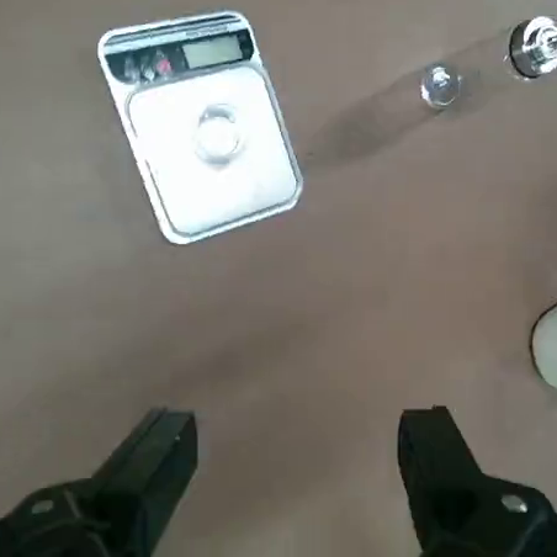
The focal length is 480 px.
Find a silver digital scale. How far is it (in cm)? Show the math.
Pixel: (189, 83)
Edge pixels: (166, 21), (240, 225)
Apparent span = sqrt((240 - 166)^2 + (225 - 21)^2) = 217 px
True span ≈ 20.5 cm
Depth = focal length * true span / apparent span = 480 * 20.5 / 217 = 45.3 cm
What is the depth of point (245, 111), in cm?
47.2
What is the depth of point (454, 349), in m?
0.644
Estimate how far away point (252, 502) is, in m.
0.552
